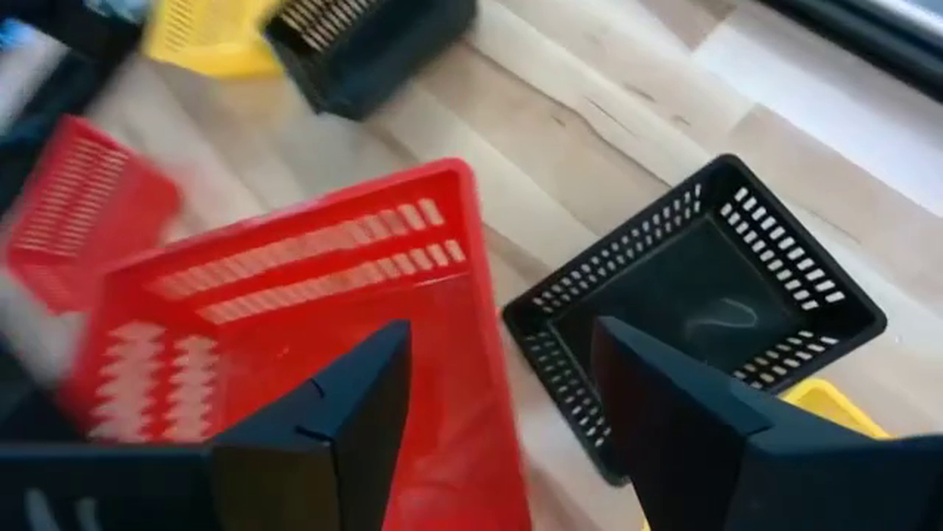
Please report the distance between the fingertips and the black basket located at <696, 307>. Tell me briefly. Answer: 226 mm in a straight line.
